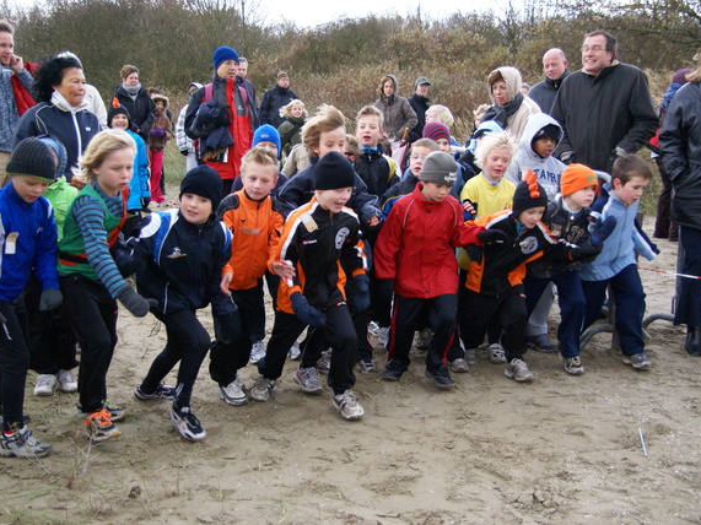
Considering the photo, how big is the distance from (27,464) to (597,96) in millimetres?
5264

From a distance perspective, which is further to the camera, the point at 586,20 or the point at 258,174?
the point at 586,20

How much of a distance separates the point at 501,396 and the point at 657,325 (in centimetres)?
246

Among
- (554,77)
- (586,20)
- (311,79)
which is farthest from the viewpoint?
(311,79)

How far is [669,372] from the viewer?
5455 mm

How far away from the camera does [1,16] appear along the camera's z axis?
2524 centimetres

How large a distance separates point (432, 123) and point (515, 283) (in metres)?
2.04

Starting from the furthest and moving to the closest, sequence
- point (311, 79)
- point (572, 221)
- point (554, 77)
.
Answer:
point (311, 79), point (554, 77), point (572, 221)

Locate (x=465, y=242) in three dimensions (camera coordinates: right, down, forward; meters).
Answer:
(0.84, -0.15, 5.05)

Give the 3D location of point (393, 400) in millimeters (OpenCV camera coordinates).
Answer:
(299, 964, 4804)

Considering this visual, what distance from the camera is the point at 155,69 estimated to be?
78.8 feet

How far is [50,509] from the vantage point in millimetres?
3225

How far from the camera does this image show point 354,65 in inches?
1060

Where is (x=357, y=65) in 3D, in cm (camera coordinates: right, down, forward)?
(28, -763, 2661)

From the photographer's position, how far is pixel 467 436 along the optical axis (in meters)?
4.25

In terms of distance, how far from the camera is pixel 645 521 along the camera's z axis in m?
3.36

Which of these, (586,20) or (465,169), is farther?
(586,20)

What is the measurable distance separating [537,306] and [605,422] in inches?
58.6

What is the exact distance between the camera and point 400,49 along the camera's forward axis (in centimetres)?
2659

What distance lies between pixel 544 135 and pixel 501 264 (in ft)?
3.98

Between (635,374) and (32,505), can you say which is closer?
(32,505)

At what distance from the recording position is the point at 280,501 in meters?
3.42

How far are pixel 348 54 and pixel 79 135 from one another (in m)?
24.4
